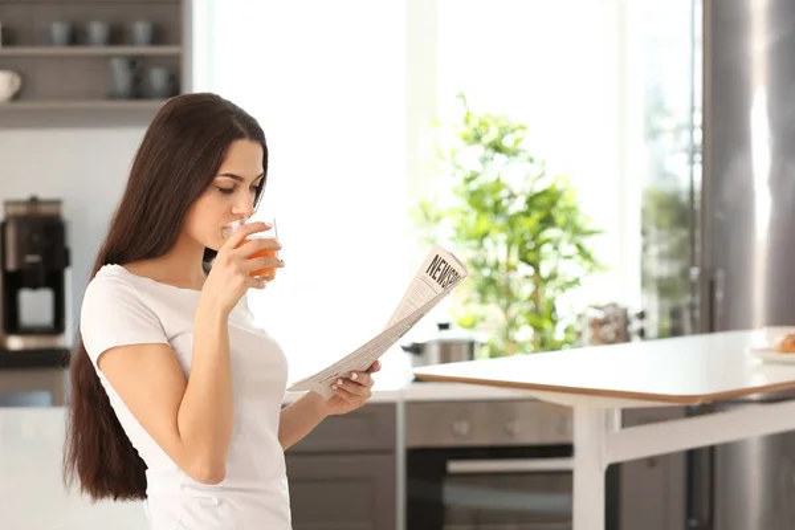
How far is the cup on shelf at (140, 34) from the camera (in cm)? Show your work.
Edge pixels: (142, 20), (142, 45)
Real size ≈ 9.4 cm
Size in the image = 45 - 20 = 25 px
Focal length ≈ 1190 px
Depth = focal length * real size / size in the image = 1190 * 9.4 / 25 = 447.4 cm
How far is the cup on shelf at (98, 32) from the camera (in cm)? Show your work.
Edge pixels: (97, 20), (97, 45)
Real size ≈ 9.3 cm
Size in the image = 45 - 20 = 25 px
Depth = focal length * real size / size in the image = 1190 * 9.3 / 25 = 442.7 cm
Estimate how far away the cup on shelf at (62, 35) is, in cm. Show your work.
Edge pixels: (60, 21), (60, 45)
Real size ≈ 9.1 cm
Size in the image = 45 - 21 = 24 px
Depth = focal length * real size / size in the image = 1190 * 9.1 / 24 = 451.2 cm
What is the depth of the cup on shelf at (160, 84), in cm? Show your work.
Edge pixels: (160, 65), (160, 98)
Real size ≈ 12.1 cm
Size in the image = 98 - 65 = 33 px
Depth = focal length * real size / size in the image = 1190 * 12.1 / 33 = 436.3 cm
